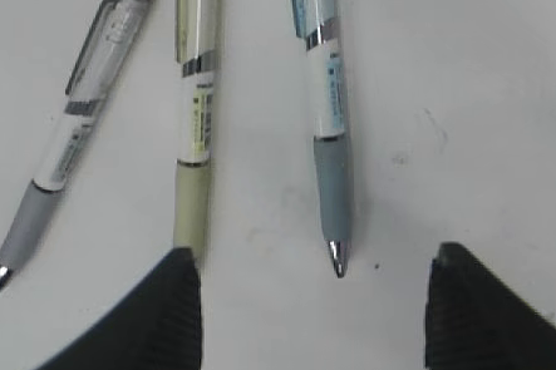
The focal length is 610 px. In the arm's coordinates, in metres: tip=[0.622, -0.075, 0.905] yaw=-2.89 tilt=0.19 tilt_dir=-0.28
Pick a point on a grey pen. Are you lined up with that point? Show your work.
Grey pen: pixel (122, 10)
Where the gripper would land: (355, 107)
Gap right in the picture ≈ -0.083 m
Gap up in the picture ≈ 0.033 m
Picture right, in the arm's axes = (cos(yaw), sin(yaw)) = (cos(-2.89), sin(-2.89)) = (-0.969, -0.249)
Picture up, in the arm's axes = (-sin(yaw), cos(yaw)) = (0.249, -0.969)
Move = gap right · picture right + gap up · picture up = -0.083 · (-0.969, -0.249) + 0.033 · (0.249, -0.969) = (0.089, -0.011) m
New position = tip + move = (0.622, -0.075) + (0.089, -0.011) = (0.711, -0.086) m
Distance to move = √(0.089² + (-0.011)²) = 0.090 m
Lined up (within 0.02 m)? 0.090 ≥ 0.02, so no
